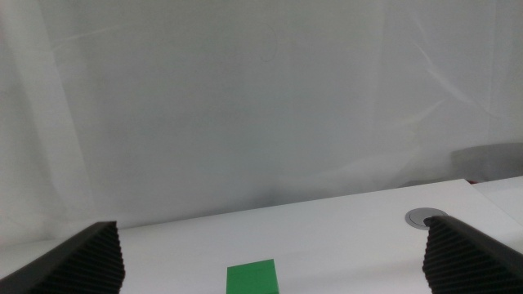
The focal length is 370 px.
Move the end effector until it points at the green cube — how far in each direction, sideways and vertical (millimeters)? A rough figure will do. Spell it out.
=> Left: fifteen millimetres, then down: one hundred eighty-two millimetres.
